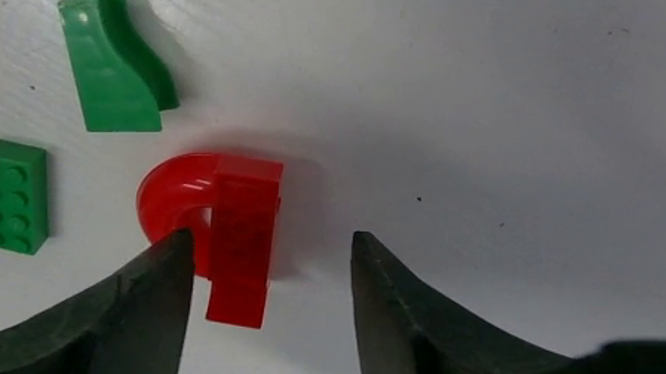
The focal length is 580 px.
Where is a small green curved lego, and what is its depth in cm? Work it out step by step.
Pixel: (122, 79)
Endpoints: (72, 72), (153, 52)
Apparent size = √((153 − 72)² + (72 − 52)²) = 83 px
Actual size ≈ 1.9 cm
Distance from the camera = focal length × actual size ÷ apparent size = 580 × 1.9 ÷ 83 = 13.3 cm
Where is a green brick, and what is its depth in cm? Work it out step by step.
Pixel: (9, 168)
Endpoints: (10, 141), (13, 249)
Apparent size = √((13 − 10)² + (249 − 141)²) = 108 px
Actual size ≈ 3.2 cm
Distance from the camera = focal length × actual size ÷ apparent size = 580 × 3.2 ÷ 108 = 17.2 cm
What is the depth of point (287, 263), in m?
0.172
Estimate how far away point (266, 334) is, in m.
0.187
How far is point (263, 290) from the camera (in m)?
0.154
